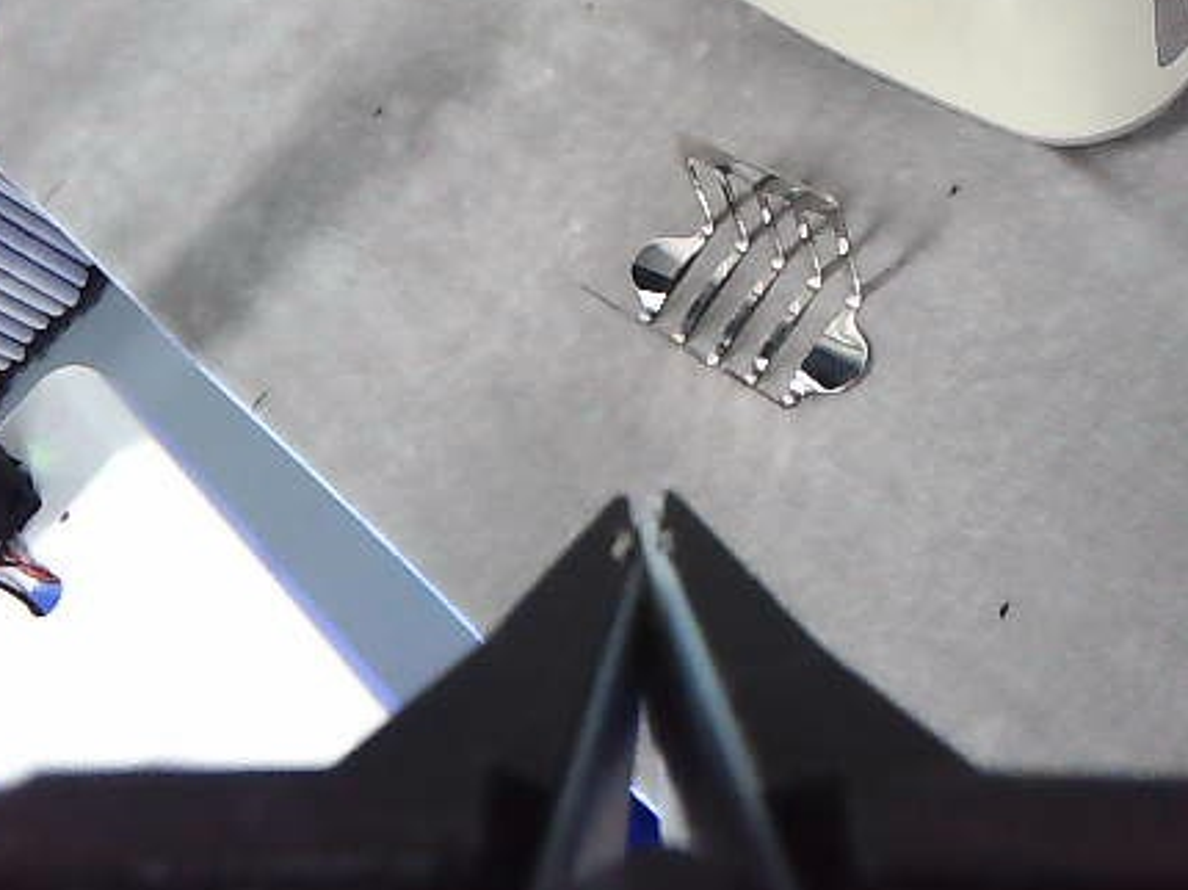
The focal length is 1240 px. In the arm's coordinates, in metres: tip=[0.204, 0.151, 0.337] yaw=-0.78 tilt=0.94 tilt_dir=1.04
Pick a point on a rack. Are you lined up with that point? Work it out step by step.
Rack: pixel (755, 283)
Going straight down, the gripper lands at: (968, 887)
Error right in the picture ~ -0.057 m
Error up in the picture ~ 0.220 m
Picture right, in the arm's axes = (cos(yaw), sin(yaw)) = (cos(-0.78), sin(-0.78)) = (0.711, -0.703)
Picture up, in the arm's axes = (-sin(yaw), cos(yaw)) = (0.703, 0.711)
Move = error right * picture right + error up * picture up = -0.057 * (0.711, -0.703) + 0.220 * (0.703, 0.711) = (0.114, 0.196) m
Goal = tip + move = (0.204, 0.151) + (0.114, 0.196) = (0.318, 0.347) m
Distance to move = sqrt(0.114**2 + 0.196**2) = 0.227 m
Lined up (within 0.02 m)? 0.227 >= 0.02, so no
